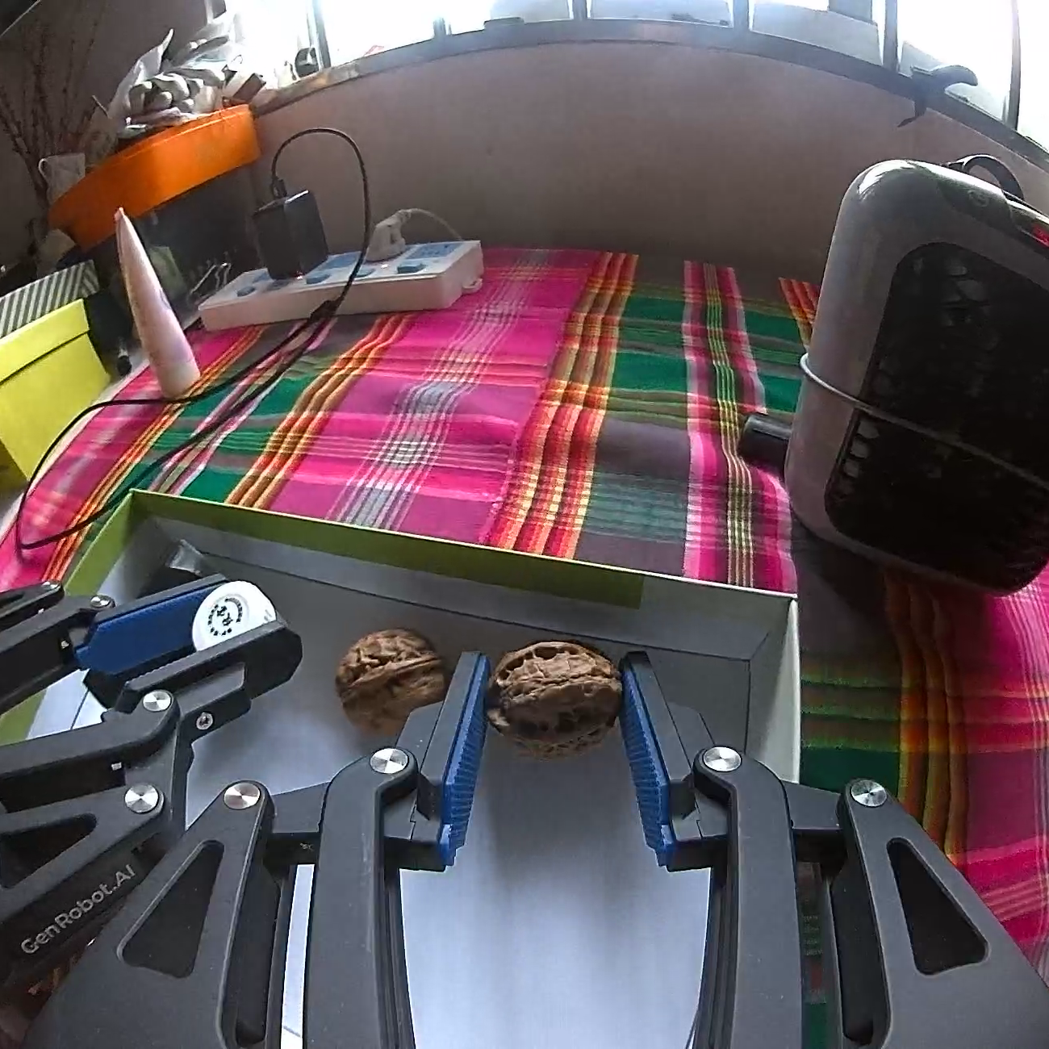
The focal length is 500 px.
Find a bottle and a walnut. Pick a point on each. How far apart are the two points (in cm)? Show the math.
Bottle: pixel (169, 351), depth ~ 24.5 cm
Walnut: pixel (553, 693), depth ~ 10.2 cm
Offset in the image plane ~ 30.3 cm
Depth offset = 24.5 - 10.2 = 14.3 cm
Total distance = sqrt(offset in the image plane**2 + depth offset**2) = sqrt(30.3**2 + 14.3**2) = 33.5 cm
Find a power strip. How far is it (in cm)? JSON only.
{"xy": [424, 278], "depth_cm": 27.5}
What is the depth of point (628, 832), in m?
0.107
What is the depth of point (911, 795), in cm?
10.1
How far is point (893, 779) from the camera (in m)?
0.106
